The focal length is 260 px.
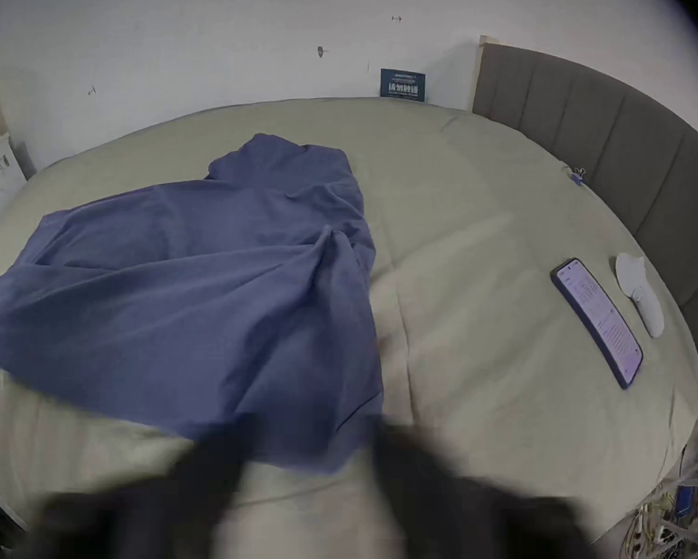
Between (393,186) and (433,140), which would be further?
(433,140)

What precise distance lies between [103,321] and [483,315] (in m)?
0.363

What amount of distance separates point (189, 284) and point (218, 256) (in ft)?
0.131

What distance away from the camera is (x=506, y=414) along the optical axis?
155 mm

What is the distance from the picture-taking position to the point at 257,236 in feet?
0.905

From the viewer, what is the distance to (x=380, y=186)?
328 millimetres

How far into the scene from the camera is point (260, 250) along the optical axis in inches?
9.77

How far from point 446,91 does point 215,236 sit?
1071mm

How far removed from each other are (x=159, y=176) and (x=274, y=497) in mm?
487

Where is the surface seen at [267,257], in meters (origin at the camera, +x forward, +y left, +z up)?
(0.245, 0.078, 0.022)

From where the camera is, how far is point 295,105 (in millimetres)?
710

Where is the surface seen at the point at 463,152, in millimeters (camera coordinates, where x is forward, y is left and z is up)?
(441, -221, 240)

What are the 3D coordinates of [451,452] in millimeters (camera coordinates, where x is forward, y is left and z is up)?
(139, -70, -108)

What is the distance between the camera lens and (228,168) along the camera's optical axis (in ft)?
1.018

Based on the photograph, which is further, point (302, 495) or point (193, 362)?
point (193, 362)

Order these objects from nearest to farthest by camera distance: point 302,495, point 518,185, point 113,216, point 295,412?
1. point 302,495
2. point 295,412
3. point 113,216
4. point 518,185

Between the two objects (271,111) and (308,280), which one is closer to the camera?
(308,280)

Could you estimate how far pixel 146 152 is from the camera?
1.553 ft

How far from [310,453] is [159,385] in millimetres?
136

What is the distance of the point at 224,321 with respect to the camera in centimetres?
20.2

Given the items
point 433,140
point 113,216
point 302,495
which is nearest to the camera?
point 302,495

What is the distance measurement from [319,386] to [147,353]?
157 mm

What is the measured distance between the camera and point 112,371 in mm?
163
